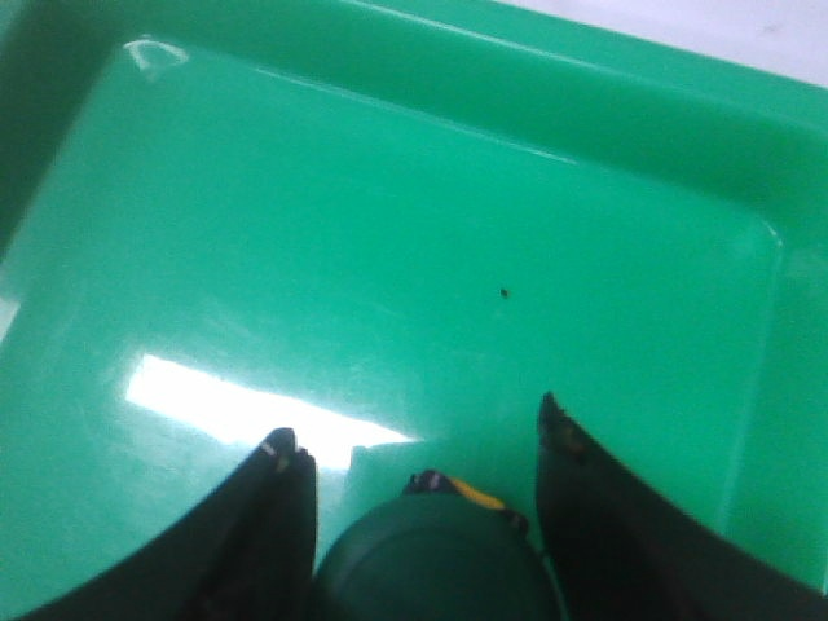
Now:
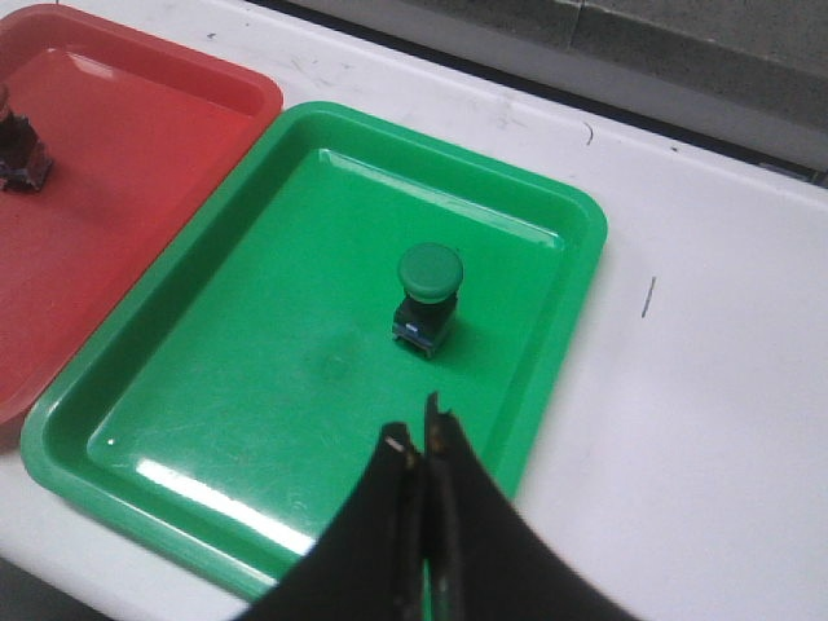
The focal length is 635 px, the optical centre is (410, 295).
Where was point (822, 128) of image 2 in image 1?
out of view
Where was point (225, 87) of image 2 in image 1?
out of view
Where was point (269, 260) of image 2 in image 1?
[38, 386]
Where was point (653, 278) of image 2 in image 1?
out of view
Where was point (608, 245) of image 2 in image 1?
out of view
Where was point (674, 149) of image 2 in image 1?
out of view
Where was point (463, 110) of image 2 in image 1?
out of view
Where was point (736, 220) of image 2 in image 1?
out of view
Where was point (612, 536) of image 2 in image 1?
out of view
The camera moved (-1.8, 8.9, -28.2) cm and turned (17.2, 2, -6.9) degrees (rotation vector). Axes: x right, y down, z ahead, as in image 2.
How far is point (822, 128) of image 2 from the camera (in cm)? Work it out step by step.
Same point in image 1: out of view, so can't triangulate
Estimated depth ≈ 48.8 cm
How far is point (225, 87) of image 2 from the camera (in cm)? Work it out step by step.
Same point in image 1: out of view, so can't triangulate
Estimated depth ≈ 51.4 cm
